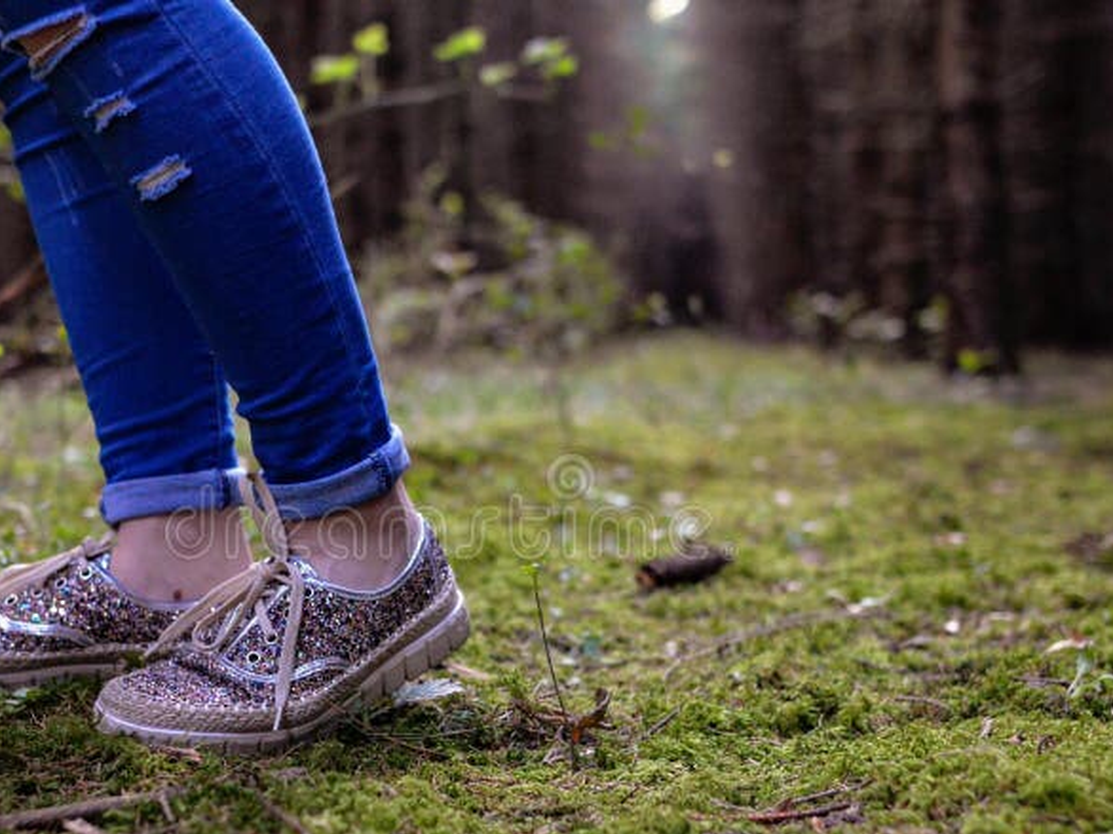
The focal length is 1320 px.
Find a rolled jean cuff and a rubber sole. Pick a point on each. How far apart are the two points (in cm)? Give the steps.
Rolled jean cuff: pixel (171, 494), depth ~ 86.1 cm
Rubber sole: pixel (321, 724), depth ~ 80.9 cm
Gap across the image ~ 17.5 cm
Depth gap = 86.1 - 80.9 = 5.2 cm
Total distance = sqrt(gap across the image**2 + depth gap**2) = sqrt(17.5**2 + 5.2**2) = 18.3 cm
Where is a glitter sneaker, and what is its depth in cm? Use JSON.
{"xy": [285, 650], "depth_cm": 78.7}
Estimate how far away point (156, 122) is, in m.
0.71
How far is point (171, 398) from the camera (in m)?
0.87
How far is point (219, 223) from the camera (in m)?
0.72
